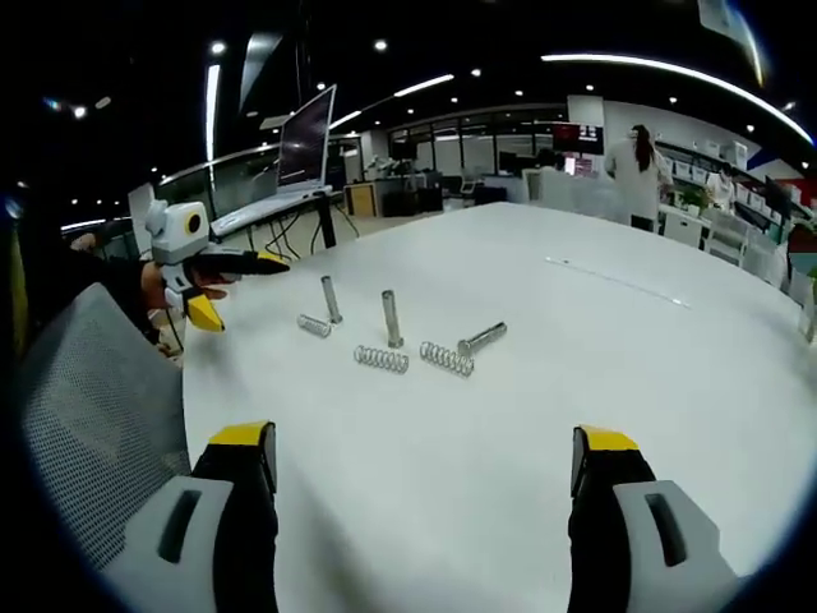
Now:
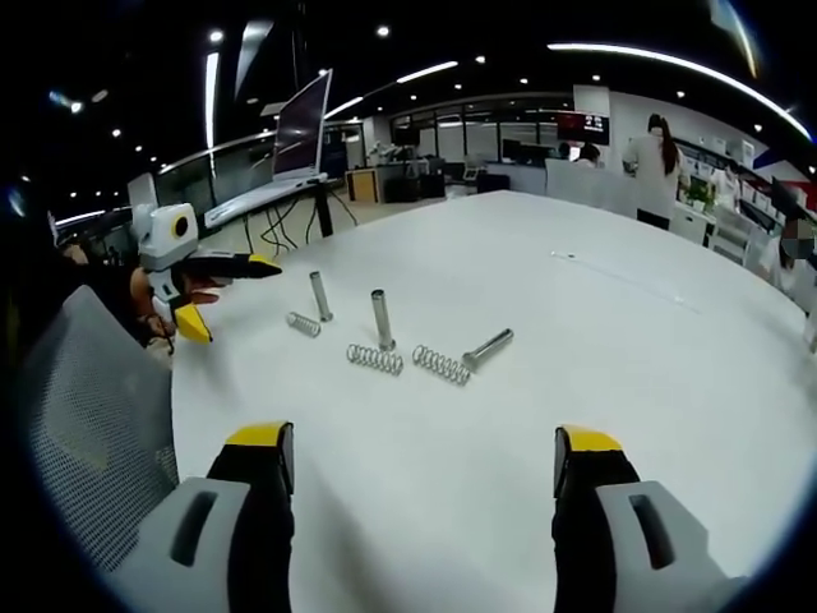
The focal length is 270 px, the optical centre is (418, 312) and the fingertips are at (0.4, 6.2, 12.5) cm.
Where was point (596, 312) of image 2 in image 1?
[589, 310]
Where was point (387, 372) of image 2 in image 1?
[393, 370]
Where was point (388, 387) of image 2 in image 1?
[394, 385]
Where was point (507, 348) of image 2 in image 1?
[501, 340]
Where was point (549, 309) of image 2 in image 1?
[543, 308]
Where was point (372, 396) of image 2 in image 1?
[377, 394]
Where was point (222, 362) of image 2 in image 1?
[231, 361]
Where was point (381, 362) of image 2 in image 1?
[386, 361]
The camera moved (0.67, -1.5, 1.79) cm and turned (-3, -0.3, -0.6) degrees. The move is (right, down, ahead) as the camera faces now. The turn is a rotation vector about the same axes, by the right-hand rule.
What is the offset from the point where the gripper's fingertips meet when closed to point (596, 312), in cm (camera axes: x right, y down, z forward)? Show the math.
In image 1: (589, 310)
Lens distortion: large, but it mostly cancels out here
With the camera's turn undone = (589, 310) rotated by (3, 0.3, 0.6) degrees = (591, 298)
Parallax in y = 298 − 312 = -14 px
Pixels from centre = 298 − 312 = -14 px
Depth = (focal length × move down − pixels from centre × move ahead) ÷ parallax = (270 × (-1.5) − (-14) × 1.79) ÷ (-14) = (-405 − (-25.06)) ÷ (-14) = -379.94 ÷ (-14) = 27.1 cm
Right of the camera ≈ 21.1 cm
Down from the camera ≈ 0.0 cm
From the fingertips = (right, down, depth) − fingertips = (21.1, 0.0, 27.1) − (0.4, 6.2, 12.5) = (20.7, -6.2, 14.6) cm
Between the fingers? no
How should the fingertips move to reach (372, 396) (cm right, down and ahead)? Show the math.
In image 1: (377, 394)
Lens distortion: too large to triangulate
Depth ≈ 20.6 cm
Right of the camera ≈ -3.7 cm
Down from the camera ≈ 6.7 cm
From the fingertips = (right, down, depth) − fingertips = (-3.7, 6.7, 20.6) − (0.4, 6.2, 12.5) = (-4.1, 0.5, 8.1) cm
Between the fingers? no
